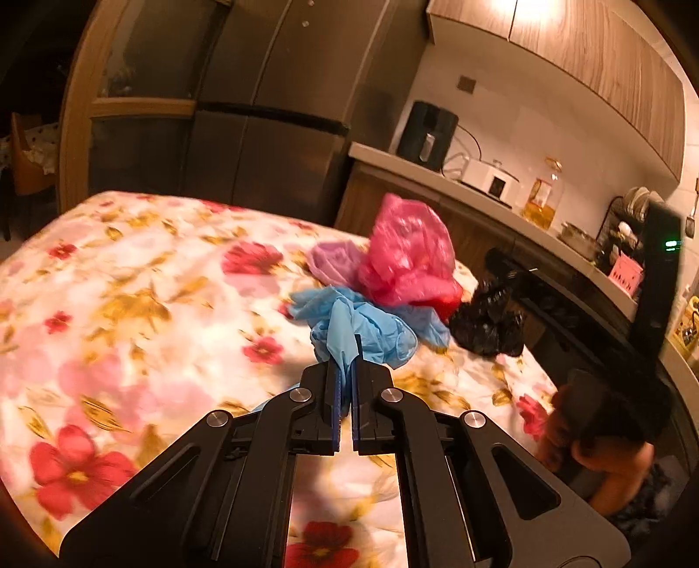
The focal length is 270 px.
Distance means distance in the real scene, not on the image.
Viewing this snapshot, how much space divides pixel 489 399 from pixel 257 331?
8.69 inches

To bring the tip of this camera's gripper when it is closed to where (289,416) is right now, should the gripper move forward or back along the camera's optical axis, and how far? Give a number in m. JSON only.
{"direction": "back", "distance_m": 0.061}

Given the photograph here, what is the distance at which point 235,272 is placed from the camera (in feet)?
0.823

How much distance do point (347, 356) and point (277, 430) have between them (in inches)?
1.86

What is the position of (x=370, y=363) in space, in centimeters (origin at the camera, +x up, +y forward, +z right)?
(-3.4, 10.2, 0.9)

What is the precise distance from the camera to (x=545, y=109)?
0.889m

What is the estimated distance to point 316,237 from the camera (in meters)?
0.399

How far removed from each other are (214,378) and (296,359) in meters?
0.063

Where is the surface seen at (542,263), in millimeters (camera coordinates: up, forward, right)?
(51, 742, 680)

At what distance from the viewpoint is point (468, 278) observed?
489 millimetres

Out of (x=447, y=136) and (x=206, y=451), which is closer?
(x=206, y=451)

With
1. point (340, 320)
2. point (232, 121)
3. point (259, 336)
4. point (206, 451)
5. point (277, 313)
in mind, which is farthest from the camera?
point (232, 121)

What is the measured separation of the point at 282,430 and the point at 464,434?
52mm

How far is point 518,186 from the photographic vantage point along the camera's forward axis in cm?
93.5

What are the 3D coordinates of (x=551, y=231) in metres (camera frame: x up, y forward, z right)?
(0.250, 1.094, 1.089)

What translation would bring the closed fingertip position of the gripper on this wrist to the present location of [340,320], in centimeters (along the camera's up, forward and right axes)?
(1.6, -1.1, -0.2)

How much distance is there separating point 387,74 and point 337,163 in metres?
0.431

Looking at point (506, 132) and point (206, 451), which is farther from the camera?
point (506, 132)

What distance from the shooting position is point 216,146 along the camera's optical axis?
0.861 m

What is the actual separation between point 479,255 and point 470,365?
2.228 feet

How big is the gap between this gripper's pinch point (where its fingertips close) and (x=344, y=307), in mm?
21

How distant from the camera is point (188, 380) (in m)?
0.139

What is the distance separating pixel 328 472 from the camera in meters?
0.124

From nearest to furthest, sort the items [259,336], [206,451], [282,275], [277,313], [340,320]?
1. [206,451]
2. [340,320]
3. [259,336]
4. [277,313]
5. [282,275]

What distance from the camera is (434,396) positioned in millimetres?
197

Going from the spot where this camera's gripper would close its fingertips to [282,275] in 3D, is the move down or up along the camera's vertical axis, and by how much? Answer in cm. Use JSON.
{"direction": "up", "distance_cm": 3.8}
